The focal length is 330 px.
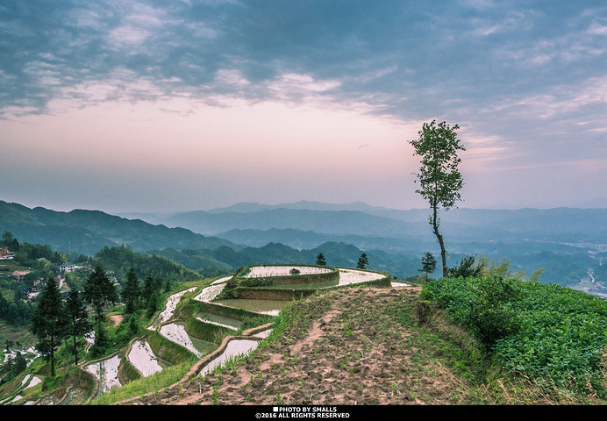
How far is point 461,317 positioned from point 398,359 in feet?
8.08

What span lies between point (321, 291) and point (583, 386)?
14.0m

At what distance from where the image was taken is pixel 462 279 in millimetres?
13961

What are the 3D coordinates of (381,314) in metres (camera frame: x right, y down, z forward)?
(3.15, 4.22, 13.34)

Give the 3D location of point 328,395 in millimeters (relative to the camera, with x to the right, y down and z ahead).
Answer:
(536, 3958, 7051)

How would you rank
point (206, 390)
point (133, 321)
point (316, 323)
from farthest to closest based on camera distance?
point (133, 321) → point (316, 323) → point (206, 390)

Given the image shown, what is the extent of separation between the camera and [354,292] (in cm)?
1706

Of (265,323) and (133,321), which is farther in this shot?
(133,321)

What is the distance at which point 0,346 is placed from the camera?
219 ft

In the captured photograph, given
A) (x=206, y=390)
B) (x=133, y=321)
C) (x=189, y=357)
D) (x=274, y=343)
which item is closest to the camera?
(x=206, y=390)

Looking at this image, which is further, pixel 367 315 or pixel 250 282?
pixel 250 282

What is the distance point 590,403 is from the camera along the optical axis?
18.1ft

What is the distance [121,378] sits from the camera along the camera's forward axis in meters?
16.7

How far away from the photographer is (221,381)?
8070 millimetres

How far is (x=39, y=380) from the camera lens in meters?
33.1

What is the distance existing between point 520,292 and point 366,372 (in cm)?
614

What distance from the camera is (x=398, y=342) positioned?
34.2ft

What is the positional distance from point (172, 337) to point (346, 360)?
13.7m

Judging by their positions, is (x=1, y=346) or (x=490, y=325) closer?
(x=490, y=325)

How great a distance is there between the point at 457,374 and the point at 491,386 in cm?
89

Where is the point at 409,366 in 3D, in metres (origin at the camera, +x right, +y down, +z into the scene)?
(2.76, 4.06, 8.58)

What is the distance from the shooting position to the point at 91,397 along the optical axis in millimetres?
15672

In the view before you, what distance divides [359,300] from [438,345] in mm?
5705
